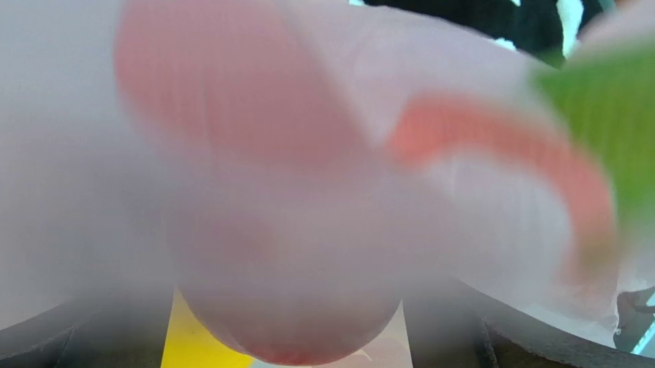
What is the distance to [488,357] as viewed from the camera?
0.084 m

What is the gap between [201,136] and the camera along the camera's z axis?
0.164 m

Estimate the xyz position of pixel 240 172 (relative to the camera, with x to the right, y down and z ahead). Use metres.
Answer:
(-0.033, -0.004, 0.165)

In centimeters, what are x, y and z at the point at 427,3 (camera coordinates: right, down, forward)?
(7.1, -12.8, 32.7)

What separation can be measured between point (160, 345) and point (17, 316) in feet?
0.318

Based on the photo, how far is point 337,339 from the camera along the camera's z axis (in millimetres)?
132

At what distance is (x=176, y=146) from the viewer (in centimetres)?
16.3

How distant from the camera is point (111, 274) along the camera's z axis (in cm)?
17.4

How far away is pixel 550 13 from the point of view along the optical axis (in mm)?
372

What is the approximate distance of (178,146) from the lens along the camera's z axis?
16.3 centimetres

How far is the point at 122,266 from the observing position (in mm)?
172

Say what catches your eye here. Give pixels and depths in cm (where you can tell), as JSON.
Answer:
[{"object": "round red apple", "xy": [300, 341], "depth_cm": 12.9}, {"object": "yellow citrus", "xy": [198, 362]}]

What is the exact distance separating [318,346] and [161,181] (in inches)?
3.39

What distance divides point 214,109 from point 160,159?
28 millimetres
